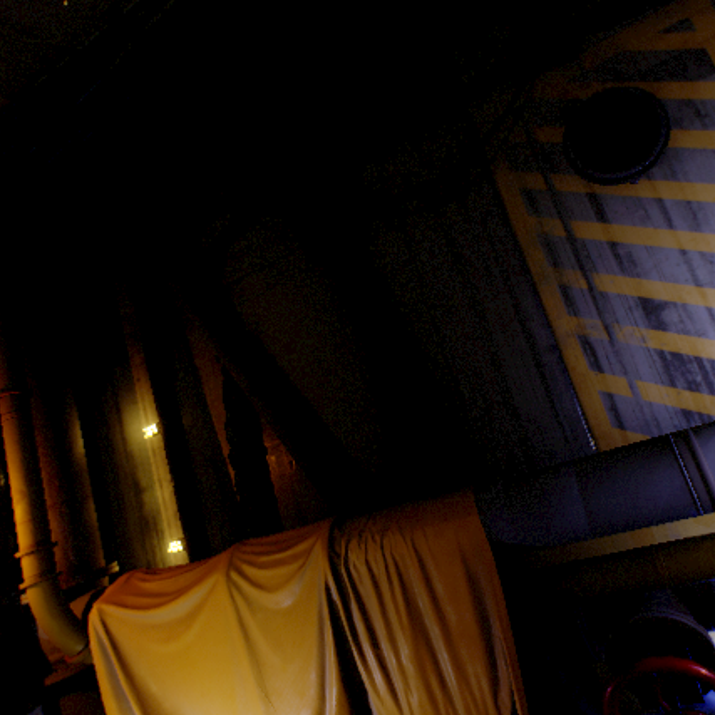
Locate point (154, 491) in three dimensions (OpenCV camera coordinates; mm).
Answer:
(-2397, 1568, 6686)

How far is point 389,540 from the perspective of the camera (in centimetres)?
390

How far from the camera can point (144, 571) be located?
5299 mm

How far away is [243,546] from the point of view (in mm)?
4658

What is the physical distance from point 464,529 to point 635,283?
2.43 metres

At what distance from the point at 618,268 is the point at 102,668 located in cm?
542

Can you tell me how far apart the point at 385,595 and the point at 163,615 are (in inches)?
80.7

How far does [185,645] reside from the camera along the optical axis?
4603mm

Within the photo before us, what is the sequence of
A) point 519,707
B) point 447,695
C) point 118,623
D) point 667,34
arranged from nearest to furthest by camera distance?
point 519,707
point 447,695
point 667,34
point 118,623

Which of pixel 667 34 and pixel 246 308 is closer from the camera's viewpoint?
pixel 667 34

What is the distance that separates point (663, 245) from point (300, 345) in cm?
357

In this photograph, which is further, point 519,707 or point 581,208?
point 581,208

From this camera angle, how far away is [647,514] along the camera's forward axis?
10.4 feet

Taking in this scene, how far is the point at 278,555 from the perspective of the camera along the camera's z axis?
14.4 ft

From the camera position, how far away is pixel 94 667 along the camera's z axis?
17.2ft

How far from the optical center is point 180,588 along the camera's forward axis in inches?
189

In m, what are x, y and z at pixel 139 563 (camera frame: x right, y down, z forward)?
(-2.58, 2.43, 6.77)

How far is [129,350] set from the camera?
22.8 feet

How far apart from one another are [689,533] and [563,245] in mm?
2493

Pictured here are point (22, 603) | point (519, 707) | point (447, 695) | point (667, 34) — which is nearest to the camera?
point (519, 707)

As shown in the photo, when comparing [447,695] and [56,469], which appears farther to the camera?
[56,469]

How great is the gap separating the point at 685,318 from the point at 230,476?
4792mm

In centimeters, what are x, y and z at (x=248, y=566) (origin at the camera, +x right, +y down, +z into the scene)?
(-86, 166, 448)
